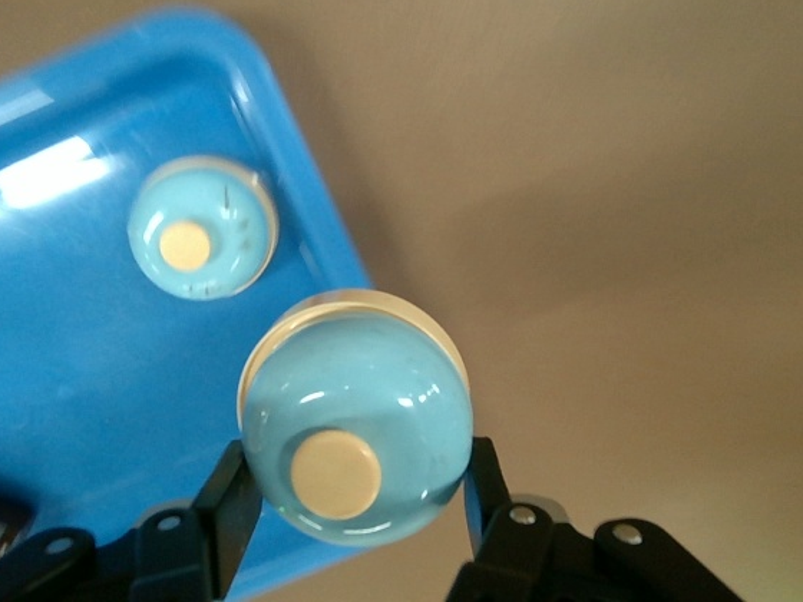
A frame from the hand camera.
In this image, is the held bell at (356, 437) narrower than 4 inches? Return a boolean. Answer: true
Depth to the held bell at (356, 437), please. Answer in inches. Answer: 4.6 inches
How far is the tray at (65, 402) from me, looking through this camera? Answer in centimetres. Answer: 27.6 centimetres
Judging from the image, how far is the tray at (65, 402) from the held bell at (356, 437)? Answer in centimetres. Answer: 22.7 centimetres
